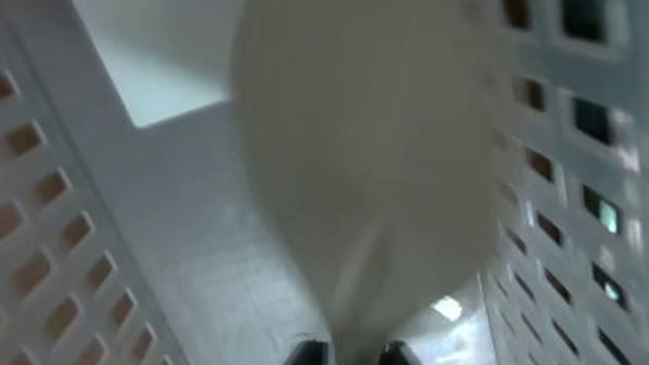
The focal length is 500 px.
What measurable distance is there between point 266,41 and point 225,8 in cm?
1.4

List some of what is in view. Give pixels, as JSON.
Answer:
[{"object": "spoon", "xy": [365, 146]}]

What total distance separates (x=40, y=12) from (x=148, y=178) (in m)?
0.051

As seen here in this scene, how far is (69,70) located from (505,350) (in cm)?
17.0

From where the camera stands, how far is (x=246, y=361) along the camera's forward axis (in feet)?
0.573

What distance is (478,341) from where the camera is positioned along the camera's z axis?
0.177 metres

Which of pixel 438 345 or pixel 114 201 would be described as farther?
pixel 438 345

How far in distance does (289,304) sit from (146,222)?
0.053 metres

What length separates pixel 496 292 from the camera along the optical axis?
16.9 cm

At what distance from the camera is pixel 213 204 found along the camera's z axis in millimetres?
153

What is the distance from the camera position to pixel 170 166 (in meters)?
0.147

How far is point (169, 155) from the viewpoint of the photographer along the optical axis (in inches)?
5.76

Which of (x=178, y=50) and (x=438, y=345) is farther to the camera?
(x=438, y=345)

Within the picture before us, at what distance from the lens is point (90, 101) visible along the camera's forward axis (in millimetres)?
140

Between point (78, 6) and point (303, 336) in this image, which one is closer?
point (78, 6)

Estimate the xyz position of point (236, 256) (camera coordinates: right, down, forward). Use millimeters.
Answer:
(-28, 24, 160)

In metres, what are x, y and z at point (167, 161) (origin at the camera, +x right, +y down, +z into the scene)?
(-0.046, -0.006, 0.147)

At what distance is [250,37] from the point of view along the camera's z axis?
0.136m
